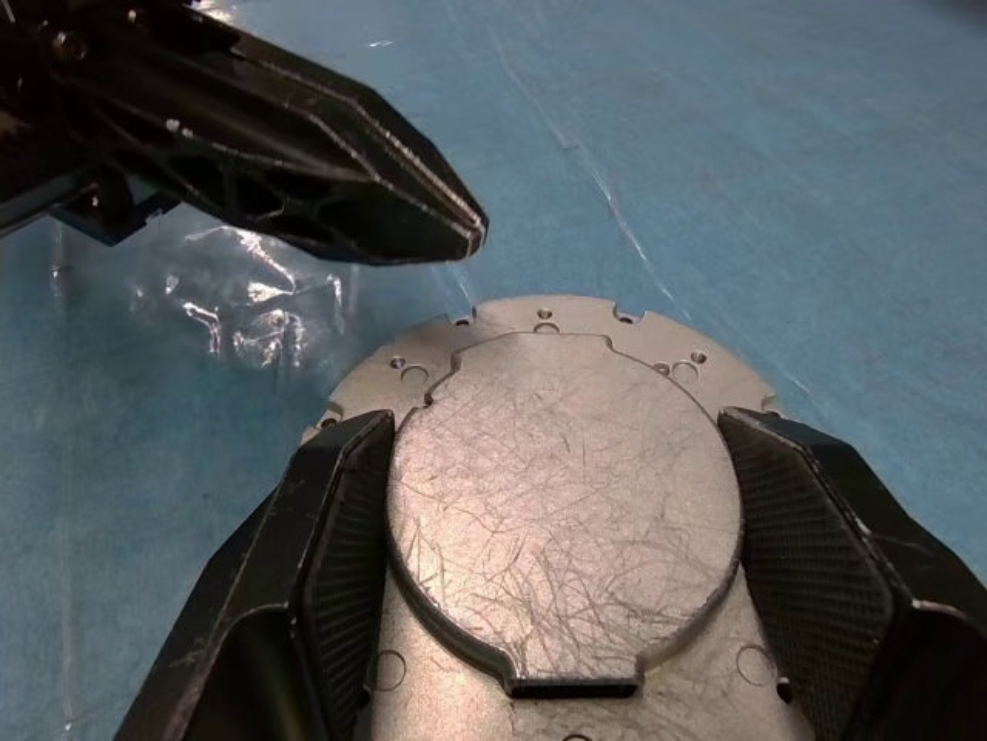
(1) Checking: how far is the closed lid from my camera right now? Roughly is fine.
Solution: 9 centimetres
(2) The closed lid width? Roughly is fine.
Solution: 5 centimetres
